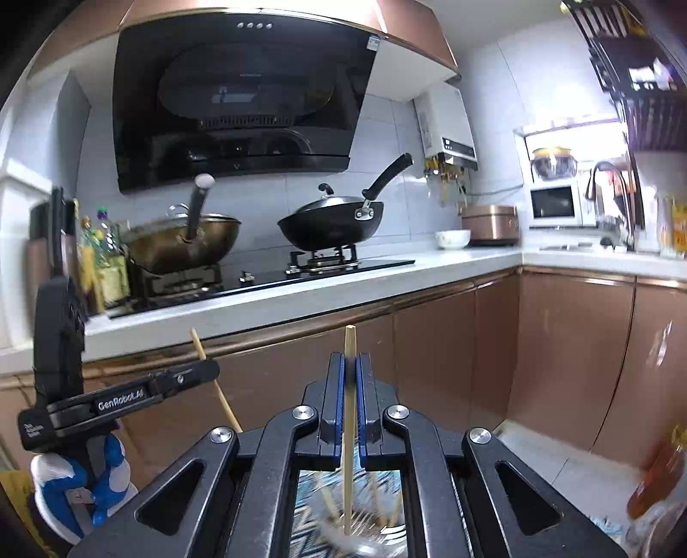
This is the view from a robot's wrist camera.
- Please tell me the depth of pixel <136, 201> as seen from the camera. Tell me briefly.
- 68.0 cm from the camera.
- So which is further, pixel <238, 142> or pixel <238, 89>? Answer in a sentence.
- That would be pixel <238, 142>.
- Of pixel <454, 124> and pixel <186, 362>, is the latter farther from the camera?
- no
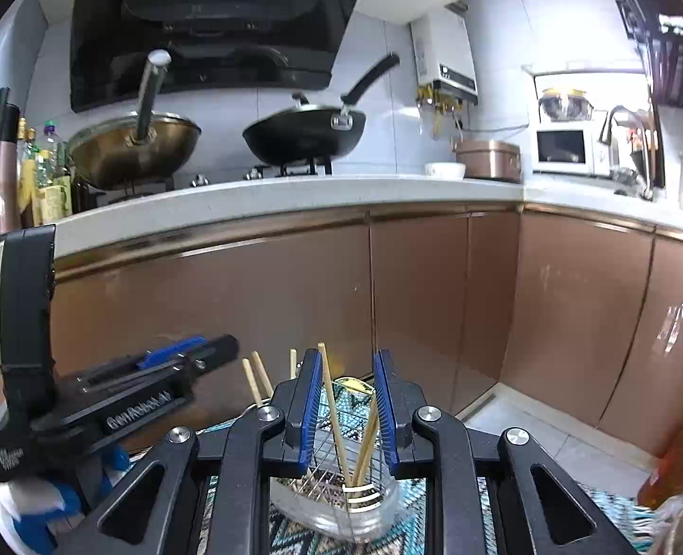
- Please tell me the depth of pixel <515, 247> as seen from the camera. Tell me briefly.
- 79.8 cm from the camera.
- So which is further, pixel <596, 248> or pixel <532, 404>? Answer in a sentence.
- That would be pixel <532, 404>.
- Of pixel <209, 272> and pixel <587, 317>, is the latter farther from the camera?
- yes
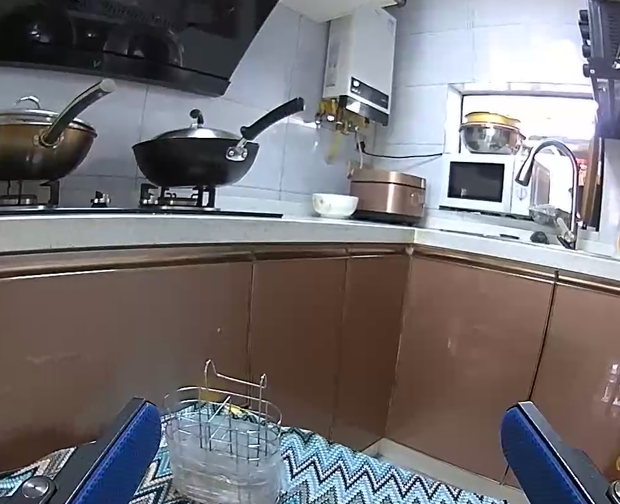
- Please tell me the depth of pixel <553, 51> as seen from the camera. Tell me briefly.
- 133.0 cm from the camera.
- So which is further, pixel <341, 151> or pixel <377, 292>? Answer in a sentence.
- That would be pixel <341, 151>.
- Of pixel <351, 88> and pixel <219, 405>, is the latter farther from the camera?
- no
